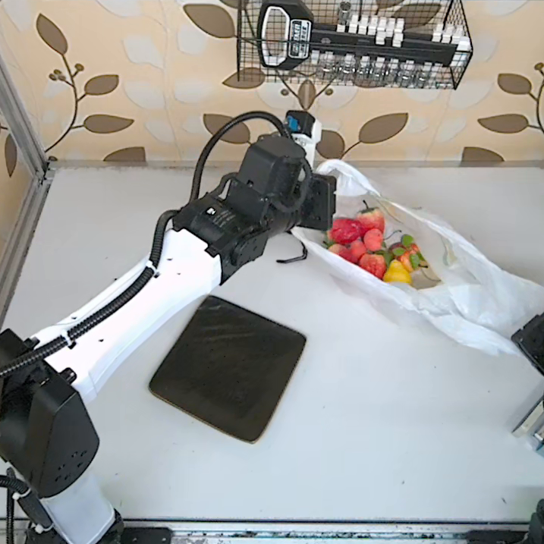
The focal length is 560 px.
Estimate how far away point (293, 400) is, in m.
0.91
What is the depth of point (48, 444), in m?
0.44
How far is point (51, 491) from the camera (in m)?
0.47
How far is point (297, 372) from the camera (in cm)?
92.5
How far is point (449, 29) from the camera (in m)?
0.83
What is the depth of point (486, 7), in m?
0.98
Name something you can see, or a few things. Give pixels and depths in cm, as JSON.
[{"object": "black square tray", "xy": [231, 368], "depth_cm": 92.8}, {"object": "black socket tool set", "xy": [290, 39], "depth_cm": 86.2}]
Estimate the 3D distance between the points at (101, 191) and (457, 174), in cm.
80.0
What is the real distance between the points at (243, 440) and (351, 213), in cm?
47.1
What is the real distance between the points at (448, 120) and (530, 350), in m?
0.60
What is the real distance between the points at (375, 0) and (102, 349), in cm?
75.5
